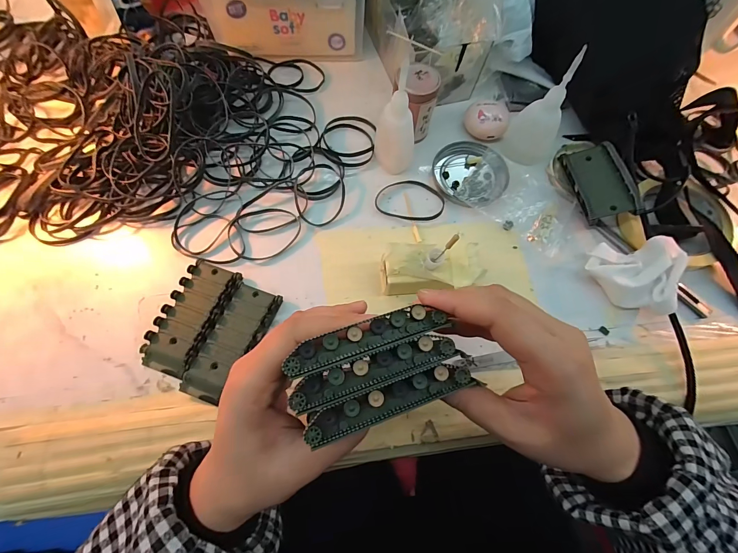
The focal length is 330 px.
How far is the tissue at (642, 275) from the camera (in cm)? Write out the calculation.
Endpoints: (584, 266), (687, 266)
Real span ≈ 9.4 cm
Span in the image = 687 - 584 = 103 px
Distance = focal length · real span / span in the image = 330 · 9.4 / 103 = 30.1 cm
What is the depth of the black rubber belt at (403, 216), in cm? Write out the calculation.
Endpoints: (376, 194), (444, 208)
Real span ≈ 7.2 cm
Span in the image = √((444 - 376)² + (208 - 194)²) = 69 px
Distance = focal length · real span / span in the image = 330 · 7.2 / 69 = 34.4 cm
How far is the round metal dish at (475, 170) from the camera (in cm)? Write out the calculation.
Endpoints: (431, 174), (509, 174)
Real span ≈ 8.2 cm
Span in the image = 509 - 431 = 78 px
Distance = focal length · real span / span in the image = 330 · 8.2 / 78 = 34.7 cm
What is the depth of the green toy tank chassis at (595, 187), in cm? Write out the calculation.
Endpoints: (584, 148), (617, 214)
Real span ≈ 7.3 cm
Span in the image = √((617 - 584)² + (214 - 148)²) = 74 px
Distance = focal length · real span / span in the image = 330 · 7.3 / 74 = 32.6 cm
